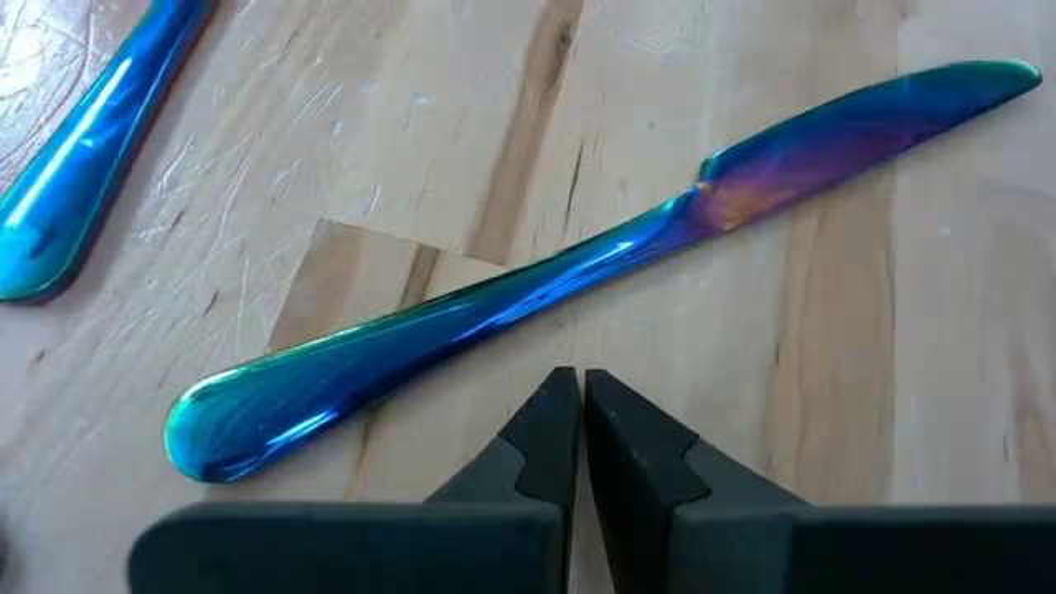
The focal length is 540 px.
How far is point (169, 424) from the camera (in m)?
0.104
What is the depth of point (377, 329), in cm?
11.0
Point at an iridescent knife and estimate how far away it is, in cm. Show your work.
Position in the image: (576, 271)
Edges: (169, 455), (970, 61)
Span in the image = sqrt((970 - 169)^2 + (455 - 61)^2) = 893 px
Real span ≈ 20.6 cm
Distance from the camera = focal length * real span / span in the image = 540 * 20.6 / 893 = 12.5 cm
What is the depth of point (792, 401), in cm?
11.6
